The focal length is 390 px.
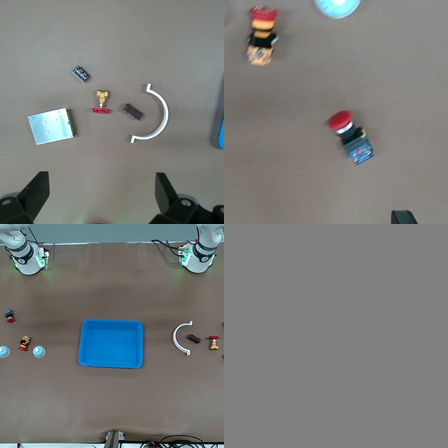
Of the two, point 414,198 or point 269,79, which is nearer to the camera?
point 269,79

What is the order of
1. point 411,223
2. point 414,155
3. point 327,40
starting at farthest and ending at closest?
point 414,155 > point 327,40 > point 411,223

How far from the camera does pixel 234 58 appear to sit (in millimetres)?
567

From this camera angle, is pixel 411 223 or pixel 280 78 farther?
pixel 280 78

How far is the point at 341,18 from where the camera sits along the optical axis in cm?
55.7

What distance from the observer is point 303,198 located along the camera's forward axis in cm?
65.6

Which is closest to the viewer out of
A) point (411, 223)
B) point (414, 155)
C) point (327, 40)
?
point (411, 223)

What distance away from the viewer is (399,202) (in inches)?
26.32

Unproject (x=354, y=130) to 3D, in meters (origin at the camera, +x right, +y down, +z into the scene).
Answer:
(0.026, 0.026, 0.595)

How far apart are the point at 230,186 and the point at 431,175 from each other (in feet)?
1.064

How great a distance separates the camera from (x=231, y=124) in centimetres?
60.3

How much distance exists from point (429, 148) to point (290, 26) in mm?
288

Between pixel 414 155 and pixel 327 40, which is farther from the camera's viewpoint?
pixel 414 155

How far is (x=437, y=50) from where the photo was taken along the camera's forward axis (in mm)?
582

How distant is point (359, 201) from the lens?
66.4 cm

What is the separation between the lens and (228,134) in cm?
60.8

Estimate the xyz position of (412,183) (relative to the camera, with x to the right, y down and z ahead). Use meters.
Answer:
(0.122, 0.114, 0.658)

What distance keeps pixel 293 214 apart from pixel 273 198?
0.045 meters

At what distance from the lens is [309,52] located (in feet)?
1.875

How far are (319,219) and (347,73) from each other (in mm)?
255

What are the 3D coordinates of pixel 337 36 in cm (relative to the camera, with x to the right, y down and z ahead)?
(0.1, -11.1, 56.6)

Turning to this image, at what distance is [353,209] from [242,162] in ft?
0.648

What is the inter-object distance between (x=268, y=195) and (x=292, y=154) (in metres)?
0.084
